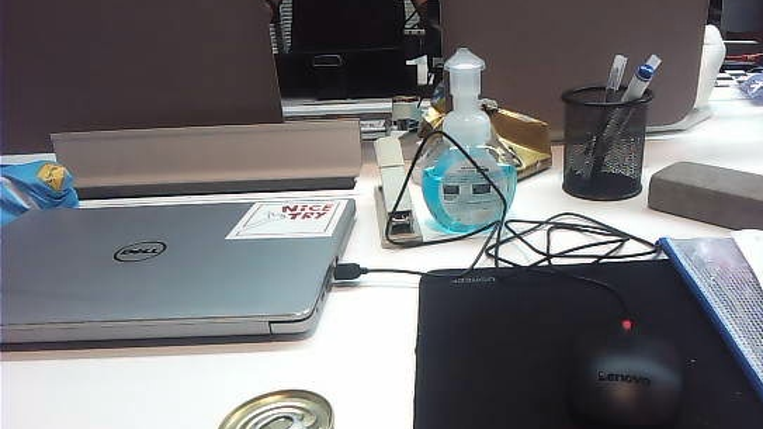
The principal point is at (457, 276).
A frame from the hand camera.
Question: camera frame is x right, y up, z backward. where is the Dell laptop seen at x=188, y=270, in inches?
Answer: (-8.1, 0.2, -19.3)

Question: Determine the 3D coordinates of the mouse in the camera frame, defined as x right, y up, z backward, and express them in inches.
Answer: (3.4, -2.1, -13.0)

